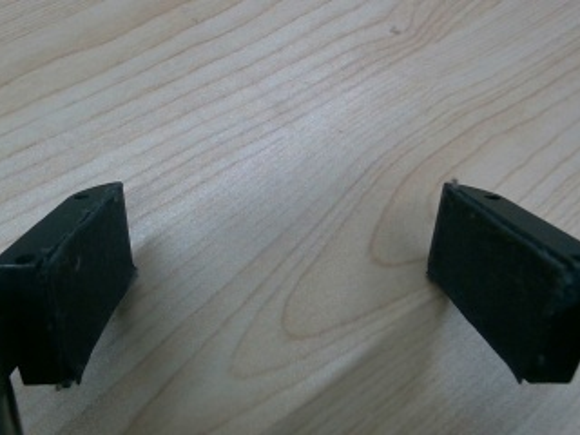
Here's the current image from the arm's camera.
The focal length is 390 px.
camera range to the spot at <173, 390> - 90 mm
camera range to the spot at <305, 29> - 139 mm
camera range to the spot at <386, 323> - 102 mm
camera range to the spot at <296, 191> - 113 mm
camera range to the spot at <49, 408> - 85 mm
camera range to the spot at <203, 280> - 101 mm
